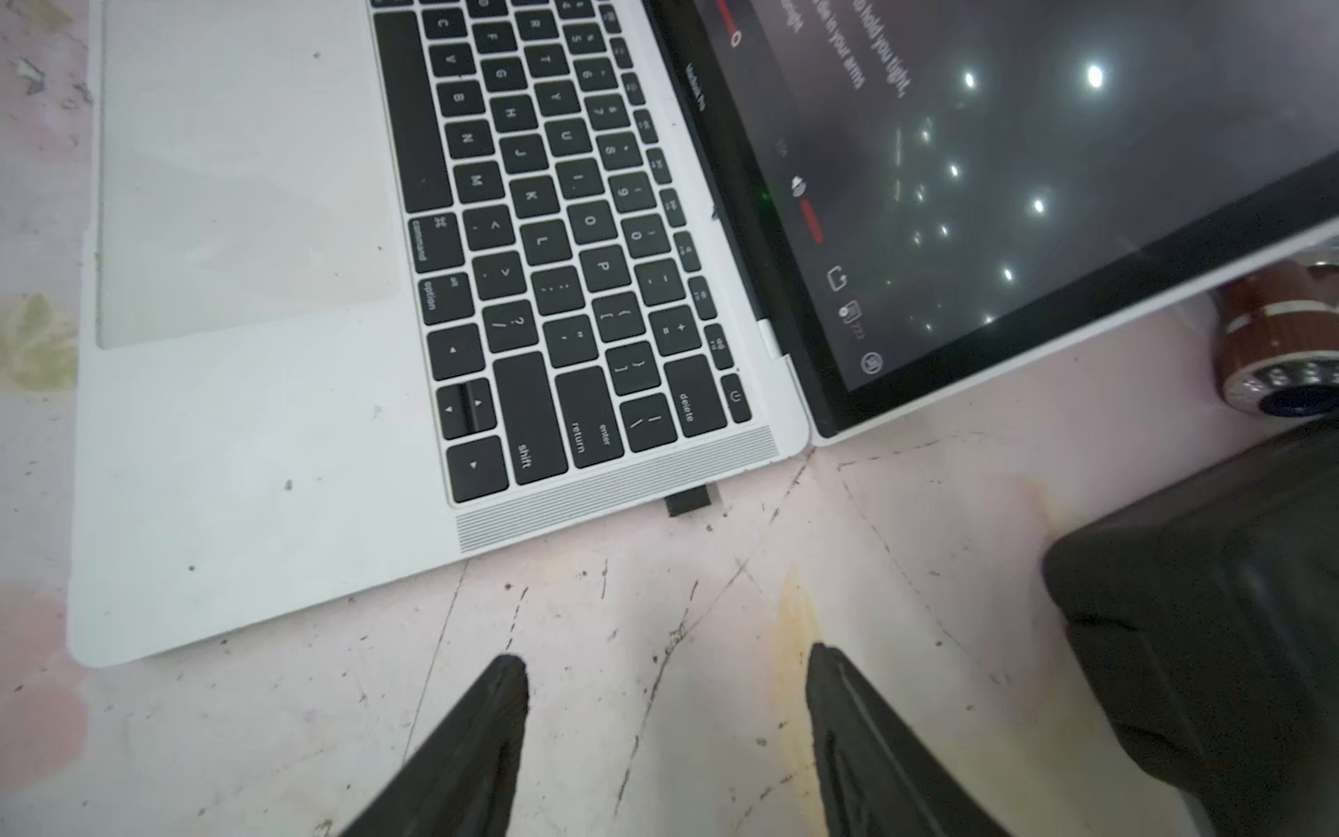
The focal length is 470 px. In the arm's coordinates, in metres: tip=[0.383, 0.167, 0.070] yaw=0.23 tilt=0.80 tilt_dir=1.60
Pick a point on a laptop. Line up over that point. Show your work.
Laptop: at (509, 263)
Where the gripper would land: (629, 640)
Offset right in the image ≈ -0.048 m
Offset up in the image ≈ 0.117 m
Image right, in the arm's axes = (cos(yaw), sin(yaw)) = (cos(0.23), sin(0.23)) = (0.974, 0.228)
Image up, in the arm's axes = (-sin(yaw), cos(yaw)) = (-0.228, 0.974)
Move = offset right × image right + offset up × image up = -0.048 × (0.974, 0.228) + 0.117 × (-0.228, 0.974) = (-0.073, 0.103) m
Target = tip + move = (0.383, 0.167) + (-0.073, 0.103) = (0.310, 0.270) m
Length of the move = √((-0.073)² + 0.103²) = 0.126 m
Lined up before the move (within 0.02 m)? 0.126 ≥ 0.02, so no
